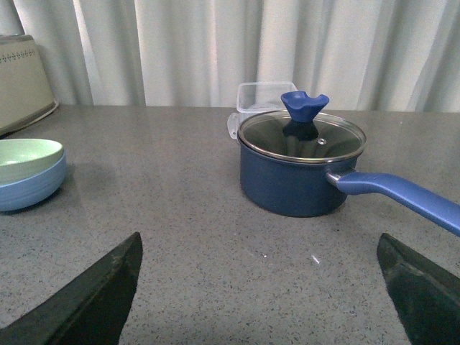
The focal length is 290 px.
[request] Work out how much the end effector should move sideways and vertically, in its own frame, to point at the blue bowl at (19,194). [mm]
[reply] 272mm to the left, 128mm down.
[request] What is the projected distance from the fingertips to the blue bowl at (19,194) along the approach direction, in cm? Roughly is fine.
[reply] 22cm.
